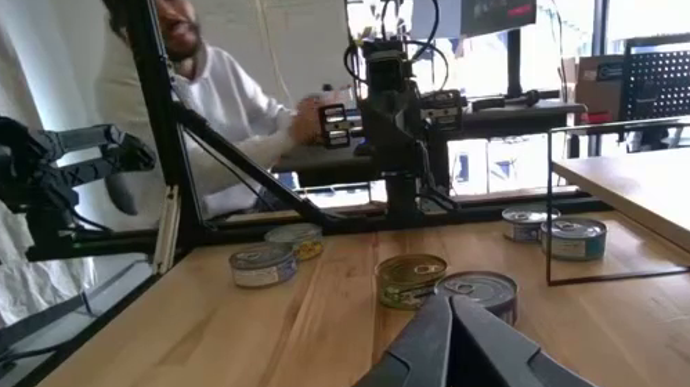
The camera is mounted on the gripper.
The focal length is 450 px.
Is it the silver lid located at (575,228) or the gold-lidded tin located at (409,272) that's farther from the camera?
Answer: silver lid
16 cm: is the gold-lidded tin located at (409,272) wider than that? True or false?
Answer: false
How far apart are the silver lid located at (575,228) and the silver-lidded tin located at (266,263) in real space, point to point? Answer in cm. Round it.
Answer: 41
